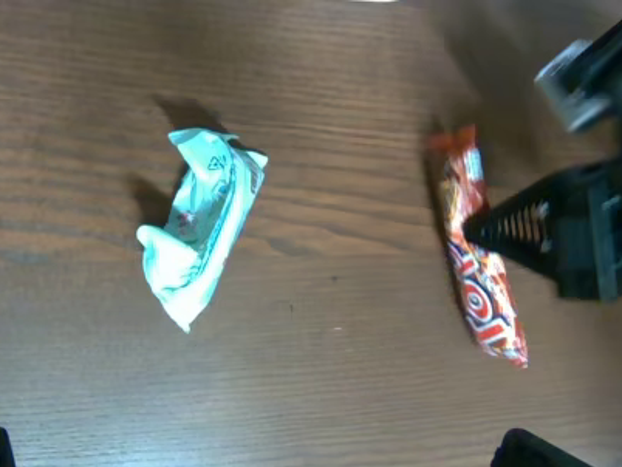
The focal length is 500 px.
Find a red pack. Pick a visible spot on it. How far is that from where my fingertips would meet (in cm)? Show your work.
Where the fingertips would meet: pixel (245, 457), depth ≈ 9.5 cm
Red pack: pixel (481, 272), depth ≈ 36.6 cm
Forward = object depth - fingertip depth = 36.6 - 9.5 = 27.1 cm
Right of the fingertips ≈ 17.0 cm
Down from the fingertips ≈ -3.9 cm
Distance = √(forward² + right² + down²) = √(27.1² + 17.0² + (-3.9)²) = 32.2 cm
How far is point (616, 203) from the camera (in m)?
0.250
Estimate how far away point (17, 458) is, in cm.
30.2
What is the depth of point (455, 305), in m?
0.387
